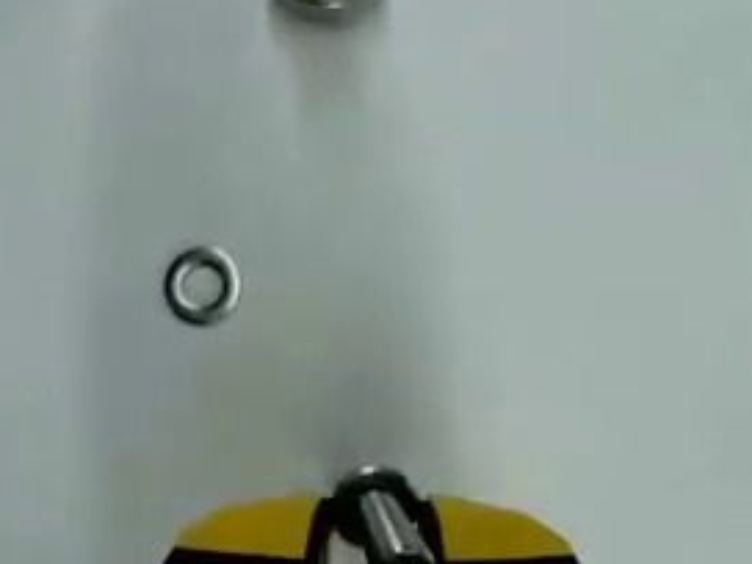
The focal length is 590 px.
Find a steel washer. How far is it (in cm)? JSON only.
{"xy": [197, 288], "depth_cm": 14.4}
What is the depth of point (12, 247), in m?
0.145
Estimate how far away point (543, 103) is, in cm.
16.3
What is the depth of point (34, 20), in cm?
16.4
